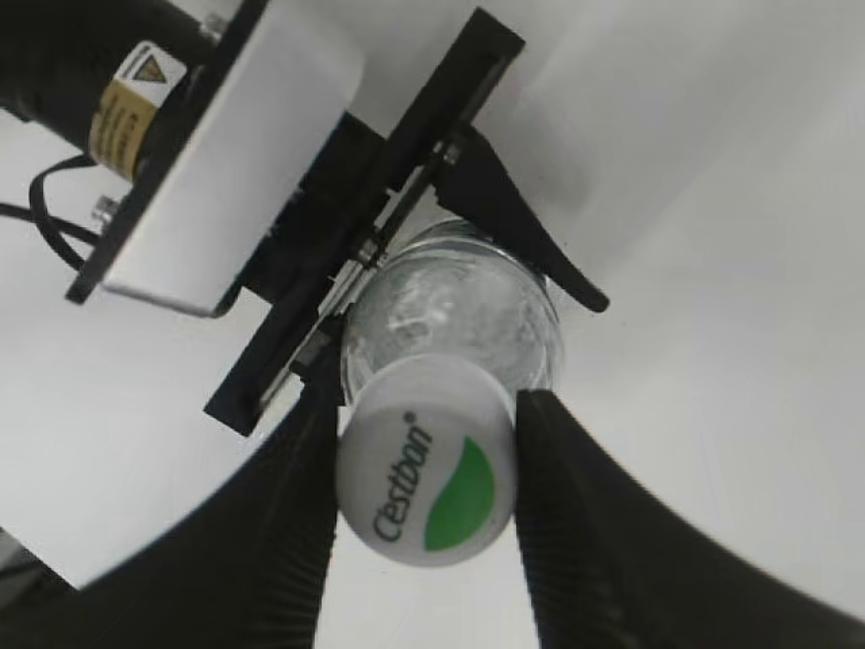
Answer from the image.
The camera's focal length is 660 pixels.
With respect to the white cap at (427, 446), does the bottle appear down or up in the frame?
up
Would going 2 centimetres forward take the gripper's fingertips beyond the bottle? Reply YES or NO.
NO
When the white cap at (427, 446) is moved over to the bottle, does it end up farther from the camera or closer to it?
farther
